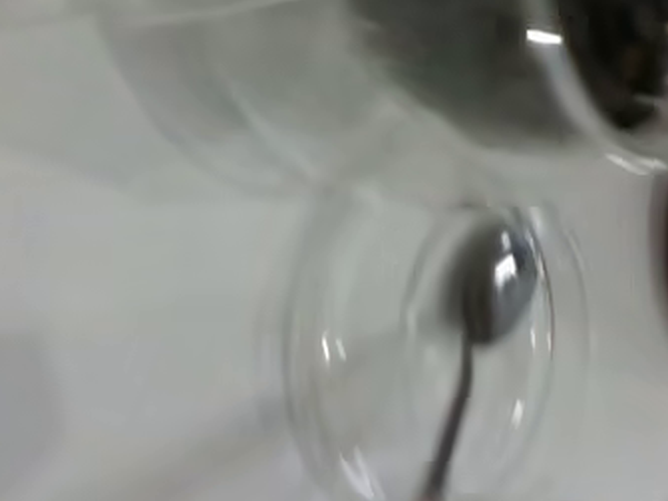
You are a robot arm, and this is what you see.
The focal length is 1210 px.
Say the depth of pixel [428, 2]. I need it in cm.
19.9 cm or so.
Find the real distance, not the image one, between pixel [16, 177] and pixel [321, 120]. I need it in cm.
Looks like 7.5 cm.
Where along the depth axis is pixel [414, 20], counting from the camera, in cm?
About 20.3 cm from the camera.
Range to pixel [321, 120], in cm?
Close to 26.2 cm.
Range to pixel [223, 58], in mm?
The camera is 241 mm from pixel [223, 58].
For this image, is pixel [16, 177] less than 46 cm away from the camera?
Yes
